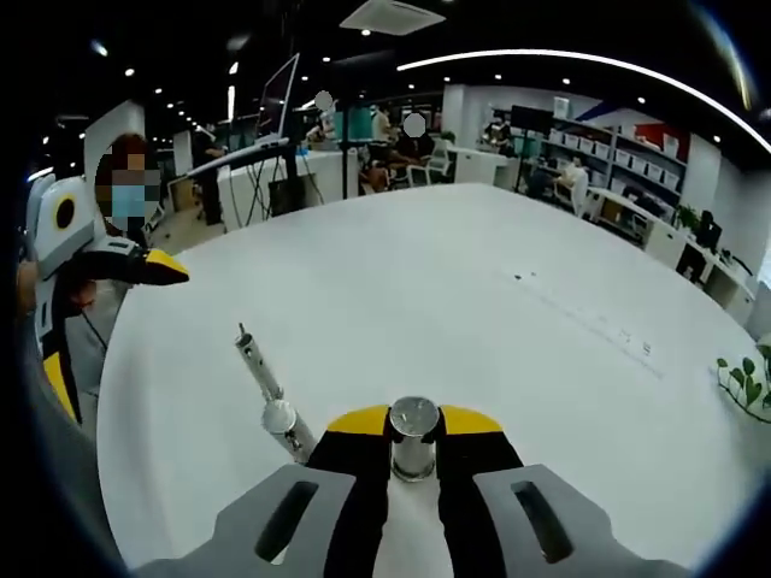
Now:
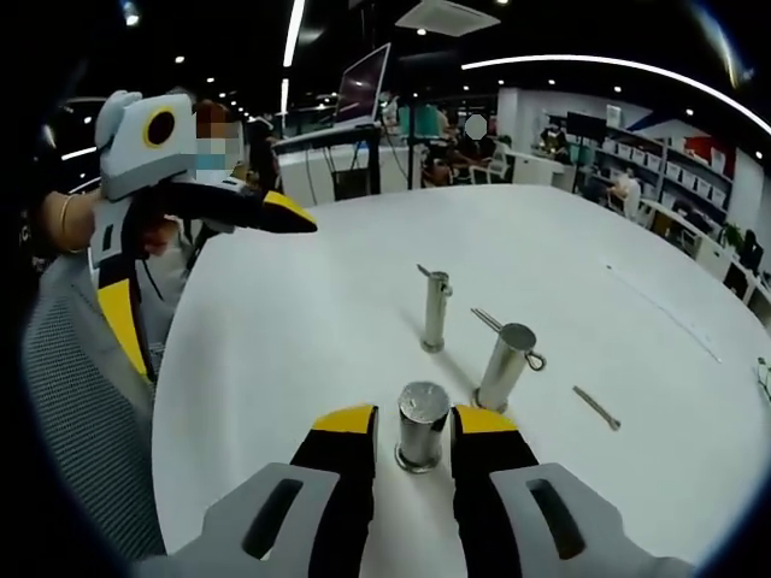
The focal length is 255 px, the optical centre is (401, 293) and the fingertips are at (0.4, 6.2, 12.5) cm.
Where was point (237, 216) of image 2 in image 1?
[130, 275]
